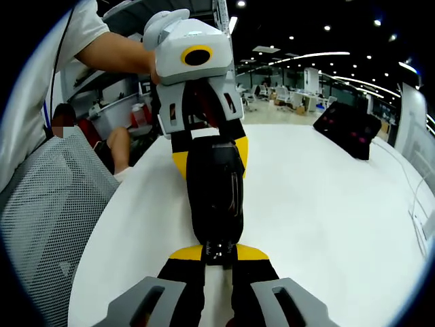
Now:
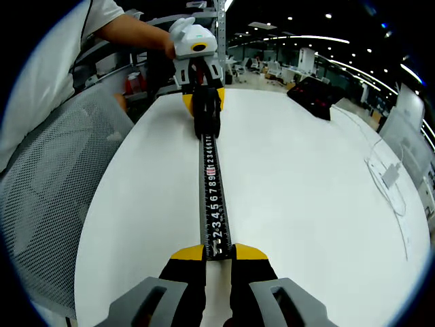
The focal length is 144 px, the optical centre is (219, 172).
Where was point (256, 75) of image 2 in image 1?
[265, 102]
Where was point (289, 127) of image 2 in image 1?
[337, 191]
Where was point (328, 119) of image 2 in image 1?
[366, 158]
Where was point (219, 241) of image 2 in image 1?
moved
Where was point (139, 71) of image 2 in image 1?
[144, 102]
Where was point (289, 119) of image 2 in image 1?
[332, 174]
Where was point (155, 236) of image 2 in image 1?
out of view
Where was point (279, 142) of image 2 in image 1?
[331, 230]
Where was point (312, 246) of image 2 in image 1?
out of view
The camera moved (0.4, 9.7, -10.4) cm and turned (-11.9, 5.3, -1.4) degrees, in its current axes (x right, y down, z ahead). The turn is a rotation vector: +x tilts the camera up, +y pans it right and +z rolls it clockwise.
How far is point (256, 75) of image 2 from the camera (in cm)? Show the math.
Match in image 1: (265, 102)
Lens distortion: too large to triangulate
Estimated depth ≈ 400.5 cm
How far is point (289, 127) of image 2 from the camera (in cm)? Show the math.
Match in image 1: (337, 191)
Lens distortion: too large to triangulate
Estimated depth ≈ 28.1 cm
